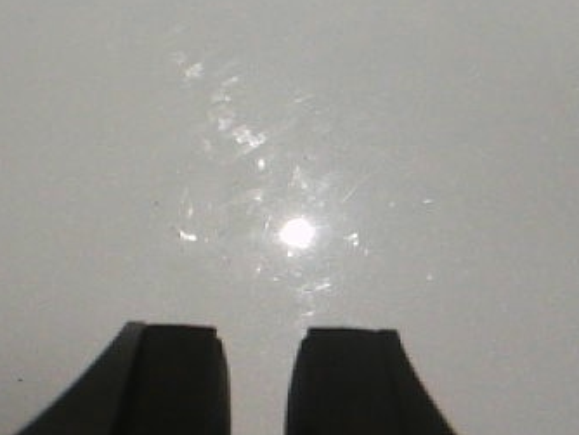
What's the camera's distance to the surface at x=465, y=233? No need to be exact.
Maybe 36cm.
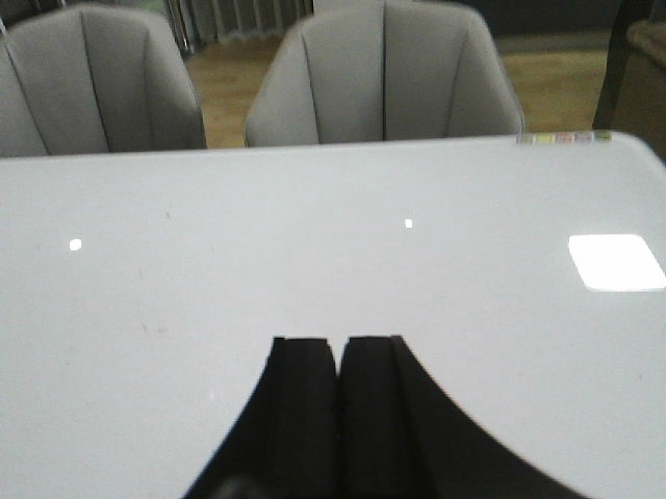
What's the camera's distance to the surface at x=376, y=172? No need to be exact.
Maybe 76cm.
